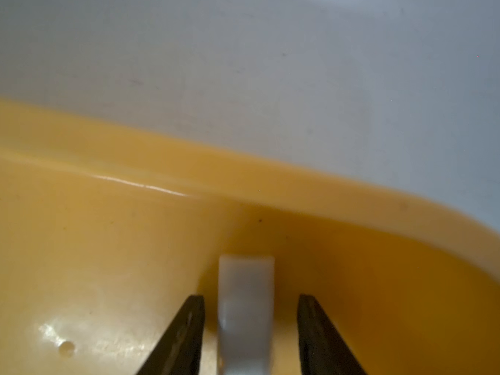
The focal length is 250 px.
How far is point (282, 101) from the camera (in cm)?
9.8
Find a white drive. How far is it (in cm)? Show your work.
Position in the image: (245, 331)
Opposite edges: (218, 322), (273, 323)
Span in pixels = sqrt((273 - 218)**2 + (323 - 322)**2) = 55 px
True span ~ 2.0 cm
Distance from the camera = focal length * true span / span in pixels = 250 * 2.0 / 55 = 9.1 cm
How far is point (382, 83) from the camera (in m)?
0.100
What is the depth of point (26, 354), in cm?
9.6
